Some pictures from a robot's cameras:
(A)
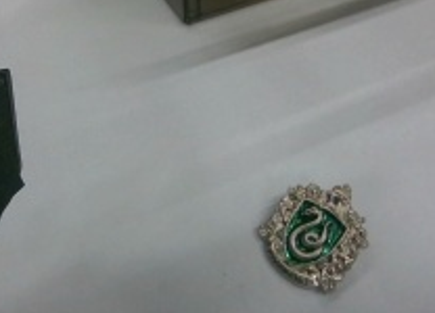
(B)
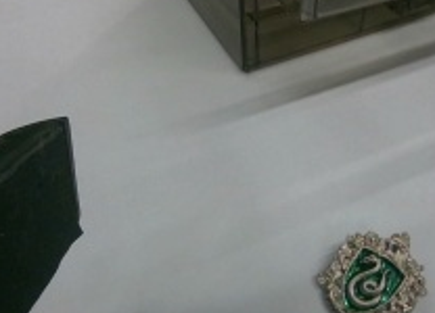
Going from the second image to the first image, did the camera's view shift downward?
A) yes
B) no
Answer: A
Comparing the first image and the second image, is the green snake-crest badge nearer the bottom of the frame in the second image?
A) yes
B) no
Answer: A
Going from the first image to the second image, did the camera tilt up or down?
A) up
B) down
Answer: A
